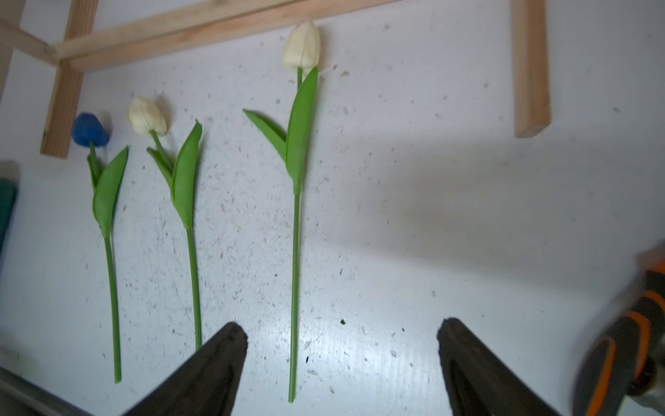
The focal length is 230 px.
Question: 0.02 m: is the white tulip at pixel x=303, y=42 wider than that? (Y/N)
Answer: Y.

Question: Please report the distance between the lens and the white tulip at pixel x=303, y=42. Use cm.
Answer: 22.4 cm.

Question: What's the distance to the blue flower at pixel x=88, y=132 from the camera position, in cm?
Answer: 31.1 cm.

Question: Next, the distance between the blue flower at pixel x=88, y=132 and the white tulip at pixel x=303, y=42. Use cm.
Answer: 31.8 cm.

